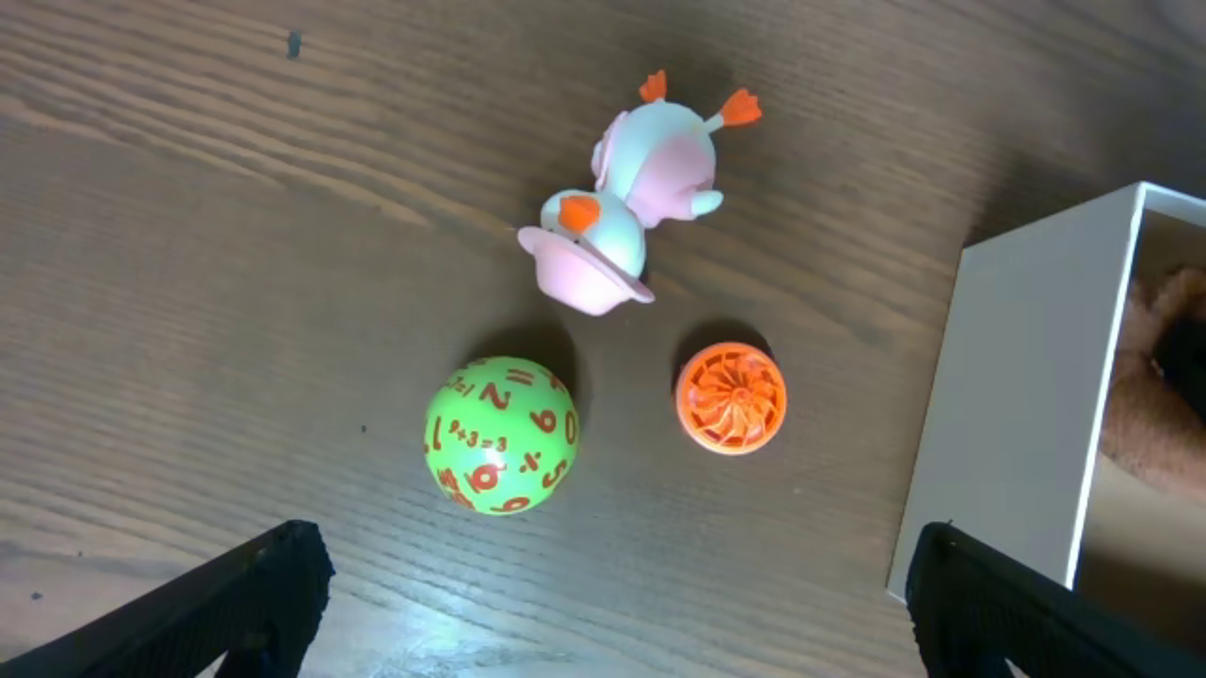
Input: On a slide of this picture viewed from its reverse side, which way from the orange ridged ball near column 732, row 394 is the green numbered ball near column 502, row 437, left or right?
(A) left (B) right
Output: B
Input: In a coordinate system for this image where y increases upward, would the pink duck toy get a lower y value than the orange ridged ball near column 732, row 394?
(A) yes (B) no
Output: B
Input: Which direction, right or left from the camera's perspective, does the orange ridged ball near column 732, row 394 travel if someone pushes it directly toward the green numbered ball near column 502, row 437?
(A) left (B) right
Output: A
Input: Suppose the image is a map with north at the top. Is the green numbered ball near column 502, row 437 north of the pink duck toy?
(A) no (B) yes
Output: A
